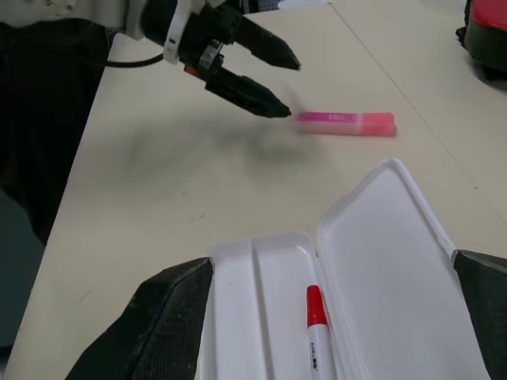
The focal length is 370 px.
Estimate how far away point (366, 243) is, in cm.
24.1
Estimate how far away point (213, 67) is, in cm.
30.4
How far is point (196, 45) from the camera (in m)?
0.298
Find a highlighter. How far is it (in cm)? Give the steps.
Position in the image: (371, 123)
Edge pixels: (297, 123), (394, 124)
Apparent size = sqrt((394 - 297)^2 + (124 - 123)^2) = 97 px
True size ≈ 10.2 cm
Distance from the camera = focal length * true size / apparent size = 370 * 10.2 / 97 = 38.9 cm
